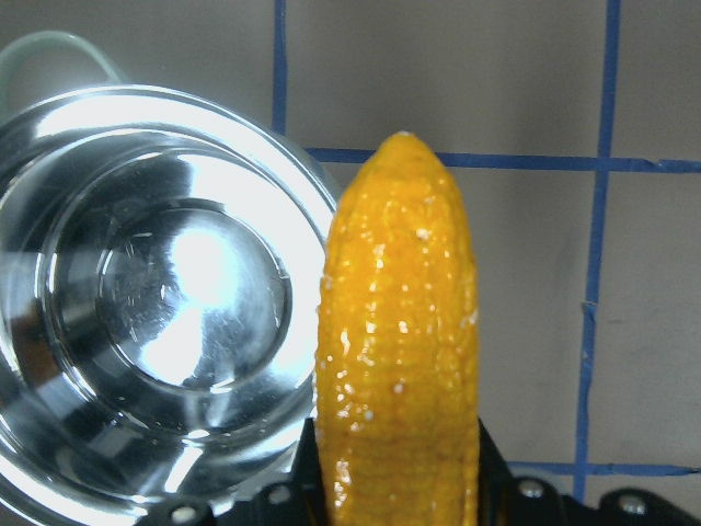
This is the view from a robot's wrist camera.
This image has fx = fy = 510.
- How far back from the lens is point (500, 116) in inches?
= 14.6
- How far back from the lens is point (561, 218) in inches?
= 14.9
- How far back from the lens is point (262, 66) in inches?
= 14.5
- How far back from the lens is point (570, 223) in inches?
= 15.0
- How far back from the lens is point (185, 54) in inches?
= 14.5
- How far back from the lens is point (582, 261) in inches?
= 15.1
